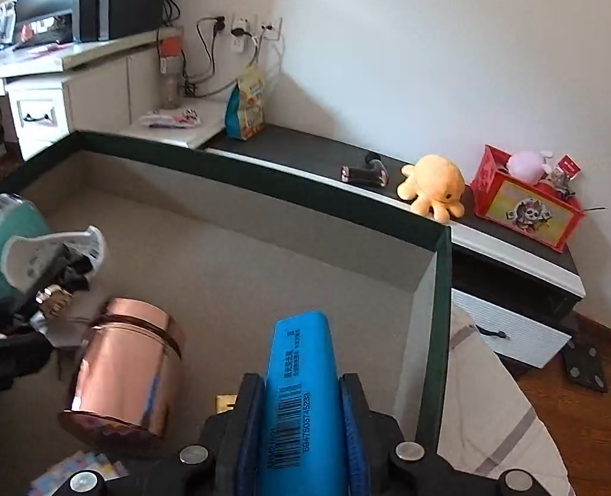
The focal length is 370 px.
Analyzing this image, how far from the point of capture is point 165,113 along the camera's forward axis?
1.10 metres

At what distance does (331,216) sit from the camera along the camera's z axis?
223mm

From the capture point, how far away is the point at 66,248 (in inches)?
6.05

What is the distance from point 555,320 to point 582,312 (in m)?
0.60

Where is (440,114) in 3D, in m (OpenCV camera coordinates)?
(0.429, -0.438, 1.071)

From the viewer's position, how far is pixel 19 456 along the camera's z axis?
10.8 centimetres

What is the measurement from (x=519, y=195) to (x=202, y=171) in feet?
3.20

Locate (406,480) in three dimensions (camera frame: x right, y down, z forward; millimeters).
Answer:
(22, 50, 66)

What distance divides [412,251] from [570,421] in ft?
4.18

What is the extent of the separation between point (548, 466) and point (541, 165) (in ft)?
3.31

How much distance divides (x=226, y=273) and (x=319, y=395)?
0.437 ft

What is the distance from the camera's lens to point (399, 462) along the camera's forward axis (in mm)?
69

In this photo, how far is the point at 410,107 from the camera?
3.574 ft

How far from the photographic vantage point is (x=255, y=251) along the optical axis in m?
0.24

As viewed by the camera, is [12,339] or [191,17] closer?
[12,339]

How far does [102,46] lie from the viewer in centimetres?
80.5

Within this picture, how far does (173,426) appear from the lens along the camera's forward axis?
5.58 inches

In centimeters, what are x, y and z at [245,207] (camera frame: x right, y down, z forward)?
(-3.9, -2.7, 23.7)

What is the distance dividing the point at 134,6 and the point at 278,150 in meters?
0.69

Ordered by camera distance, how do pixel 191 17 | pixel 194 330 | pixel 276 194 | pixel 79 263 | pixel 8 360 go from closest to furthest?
pixel 8 360
pixel 79 263
pixel 194 330
pixel 276 194
pixel 191 17

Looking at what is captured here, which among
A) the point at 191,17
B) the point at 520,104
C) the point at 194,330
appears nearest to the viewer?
the point at 194,330

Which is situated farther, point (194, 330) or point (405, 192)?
point (405, 192)

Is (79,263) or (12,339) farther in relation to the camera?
(79,263)
